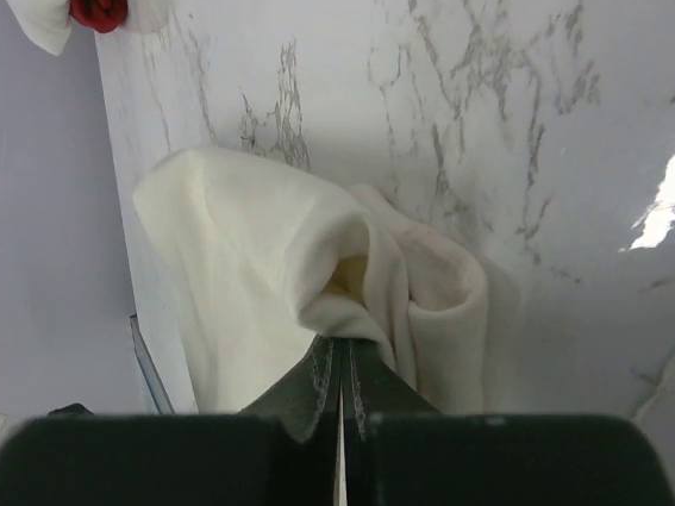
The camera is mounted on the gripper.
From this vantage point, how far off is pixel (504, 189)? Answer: 0.106 metres
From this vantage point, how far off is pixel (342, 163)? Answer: 0.160 metres
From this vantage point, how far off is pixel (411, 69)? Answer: 0.124 metres
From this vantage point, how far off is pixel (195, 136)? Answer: 0.288 metres
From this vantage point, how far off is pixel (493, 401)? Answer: 0.123 metres
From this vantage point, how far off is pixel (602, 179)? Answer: 0.087 metres
